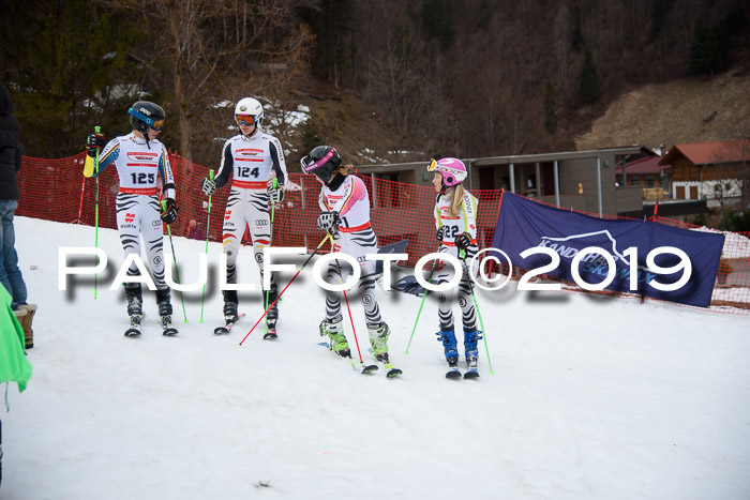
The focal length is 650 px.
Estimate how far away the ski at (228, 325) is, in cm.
718.0
